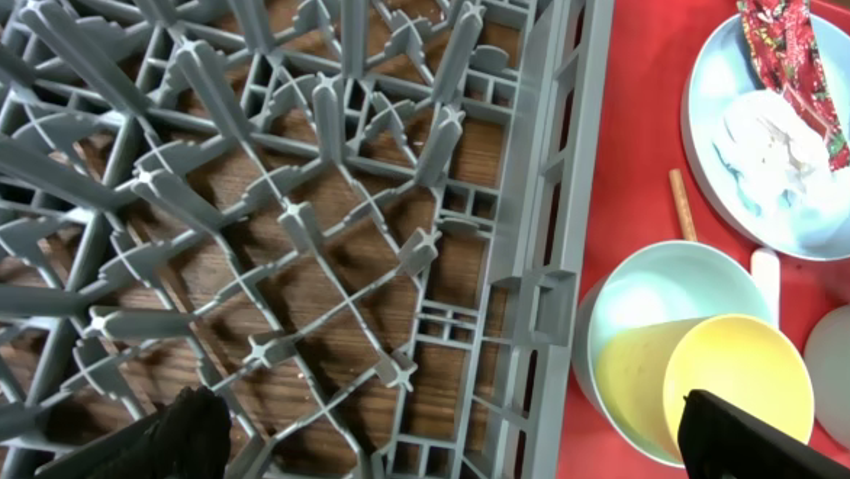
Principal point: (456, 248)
> Quick one: the yellow cup relative to the gripper fingertips, in inches, axes x right, y down, z forward?
(4.9, 0.6, 4.7)
